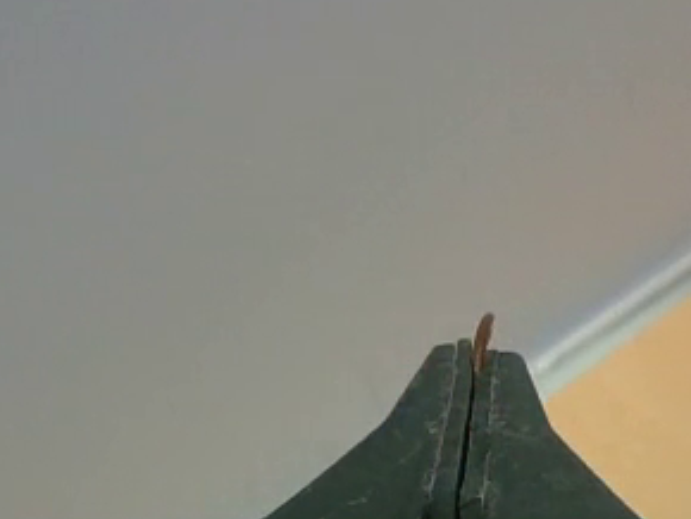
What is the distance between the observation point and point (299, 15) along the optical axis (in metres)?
0.484

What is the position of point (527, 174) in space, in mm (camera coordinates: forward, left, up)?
(604, -120, 56)

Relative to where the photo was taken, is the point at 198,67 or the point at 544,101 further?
the point at 544,101

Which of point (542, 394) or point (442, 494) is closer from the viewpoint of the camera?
point (442, 494)

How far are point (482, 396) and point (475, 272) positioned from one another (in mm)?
511

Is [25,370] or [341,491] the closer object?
[341,491]

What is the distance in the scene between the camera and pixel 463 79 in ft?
1.793

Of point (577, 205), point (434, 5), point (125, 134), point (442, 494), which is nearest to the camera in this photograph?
point (442, 494)

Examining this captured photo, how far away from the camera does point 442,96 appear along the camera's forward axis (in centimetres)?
54.6

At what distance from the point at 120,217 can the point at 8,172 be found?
57mm

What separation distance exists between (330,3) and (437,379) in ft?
1.284

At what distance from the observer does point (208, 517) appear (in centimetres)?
61.5

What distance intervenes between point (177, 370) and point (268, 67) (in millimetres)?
180

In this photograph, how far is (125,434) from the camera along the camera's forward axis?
55.6cm

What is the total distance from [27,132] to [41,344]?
0.114 m

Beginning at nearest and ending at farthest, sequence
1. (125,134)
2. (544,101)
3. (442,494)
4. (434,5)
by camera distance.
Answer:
(442,494)
(125,134)
(434,5)
(544,101)

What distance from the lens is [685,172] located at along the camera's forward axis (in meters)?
0.675

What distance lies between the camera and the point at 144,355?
537 mm

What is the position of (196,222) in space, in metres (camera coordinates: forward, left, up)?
(0.514, 0.076, 0.019)

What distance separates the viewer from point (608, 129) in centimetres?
61.9

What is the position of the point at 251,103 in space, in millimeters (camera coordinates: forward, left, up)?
(496, 47, 80)

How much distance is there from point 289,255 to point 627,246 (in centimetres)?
27.6

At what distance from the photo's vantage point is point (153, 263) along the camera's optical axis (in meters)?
0.513
